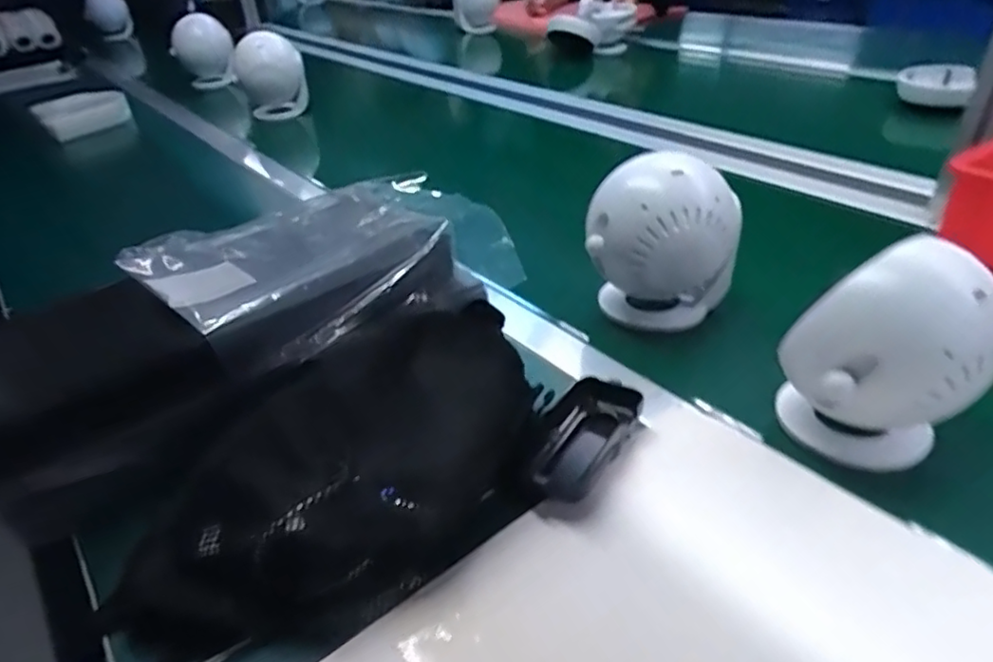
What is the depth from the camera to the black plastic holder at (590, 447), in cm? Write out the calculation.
Edges: (621, 384), (536, 492)
Real span across the line of sight ~ 9.2 cm
Apparent span = sqrt((621 - 536)**2 + (492 - 384)**2) = 137 px
Focal length ~ 640 px
Distance = focal length * real span / apparent span = 640 * 9.2 / 137 = 43.0 cm
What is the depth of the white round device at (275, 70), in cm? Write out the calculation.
Edges: (271, 31), (271, 121)
Real span across the line of sight ~ 15.4 cm
Apparent span = 121 - 31 = 90 px
Distance = focal length * real span / apparent span = 640 * 15.4 / 90 = 109.5 cm
